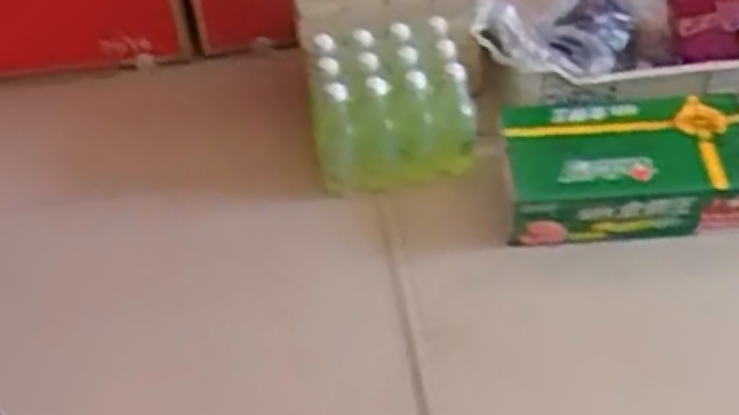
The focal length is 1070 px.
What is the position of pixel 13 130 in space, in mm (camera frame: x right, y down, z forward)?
(-673, -146, 2051)

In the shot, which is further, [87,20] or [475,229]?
[87,20]

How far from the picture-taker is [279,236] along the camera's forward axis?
6.167 feet

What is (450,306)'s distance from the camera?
1723 mm

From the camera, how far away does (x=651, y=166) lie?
168.2cm

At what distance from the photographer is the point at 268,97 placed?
1992 mm

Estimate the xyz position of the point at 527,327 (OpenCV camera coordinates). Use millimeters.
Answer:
(255, 194, 1723)

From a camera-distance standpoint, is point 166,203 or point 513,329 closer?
point 513,329

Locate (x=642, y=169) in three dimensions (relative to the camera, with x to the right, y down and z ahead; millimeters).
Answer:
(430, -59, 1677)

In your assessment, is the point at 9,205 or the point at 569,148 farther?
the point at 9,205

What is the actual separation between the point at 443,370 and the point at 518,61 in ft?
1.740

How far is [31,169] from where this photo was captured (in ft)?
6.657

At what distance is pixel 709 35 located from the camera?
5.854 feet

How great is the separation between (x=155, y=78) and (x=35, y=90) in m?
0.236

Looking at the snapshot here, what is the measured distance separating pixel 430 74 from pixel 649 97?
0.363m

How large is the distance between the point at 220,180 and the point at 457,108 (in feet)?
1.549

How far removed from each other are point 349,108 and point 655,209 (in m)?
0.503

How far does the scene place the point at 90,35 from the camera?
2022mm

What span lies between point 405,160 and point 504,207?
19.1cm

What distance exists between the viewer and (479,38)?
5.828 ft

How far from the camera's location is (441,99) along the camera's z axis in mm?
1753
